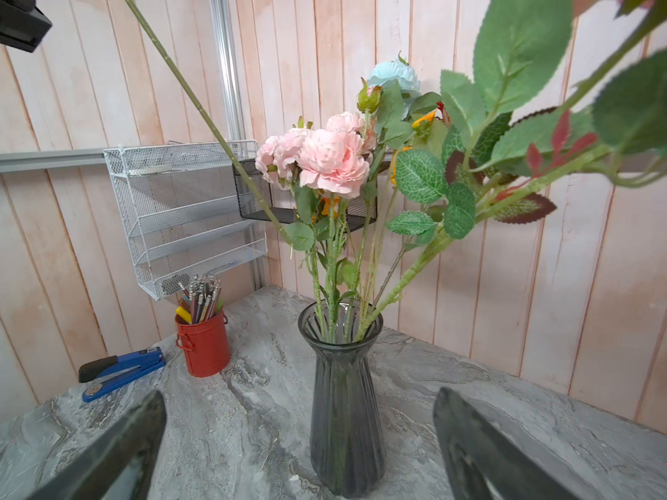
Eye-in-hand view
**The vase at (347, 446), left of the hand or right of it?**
Right, I think.

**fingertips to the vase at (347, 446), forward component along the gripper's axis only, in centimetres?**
Close to 13.8 cm.

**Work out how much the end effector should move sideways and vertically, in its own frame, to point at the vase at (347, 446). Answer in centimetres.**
It's 5.3 cm right and 26.4 cm down in the gripper's frame.

